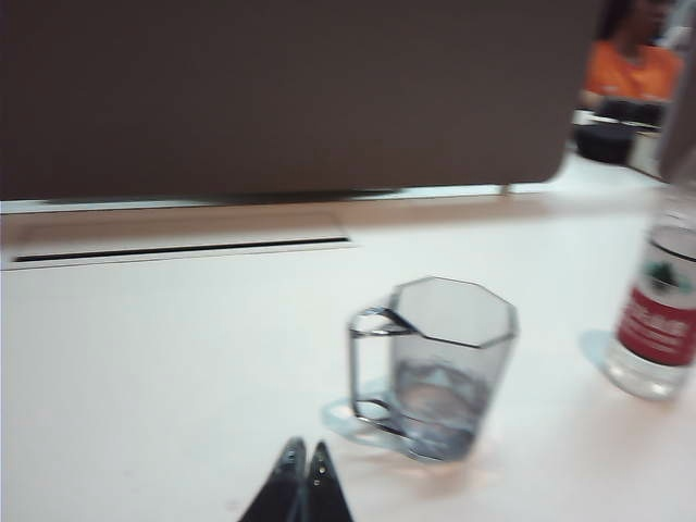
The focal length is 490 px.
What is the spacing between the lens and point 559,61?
740 millimetres

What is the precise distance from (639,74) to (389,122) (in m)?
1.625

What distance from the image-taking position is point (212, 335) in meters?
0.439

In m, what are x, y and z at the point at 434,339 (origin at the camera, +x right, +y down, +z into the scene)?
(0.044, 0.044, 0.283)

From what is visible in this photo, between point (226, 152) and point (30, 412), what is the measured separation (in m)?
0.411

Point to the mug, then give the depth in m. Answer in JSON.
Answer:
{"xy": [443, 365], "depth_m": 0.290}

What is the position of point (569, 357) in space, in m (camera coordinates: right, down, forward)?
(0.192, 0.086, 0.448)

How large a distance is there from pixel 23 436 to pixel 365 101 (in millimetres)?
545

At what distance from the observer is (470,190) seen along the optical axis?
843 millimetres

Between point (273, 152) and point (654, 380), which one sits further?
point (273, 152)

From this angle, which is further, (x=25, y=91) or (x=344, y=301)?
(x=25, y=91)

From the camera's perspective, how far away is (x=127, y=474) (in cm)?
30.9

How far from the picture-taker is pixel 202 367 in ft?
1.315

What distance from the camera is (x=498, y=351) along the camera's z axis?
0.290 m

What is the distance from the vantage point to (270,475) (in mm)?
313

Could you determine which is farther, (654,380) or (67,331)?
(67,331)

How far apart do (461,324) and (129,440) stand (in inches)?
9.41

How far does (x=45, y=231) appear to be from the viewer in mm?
595
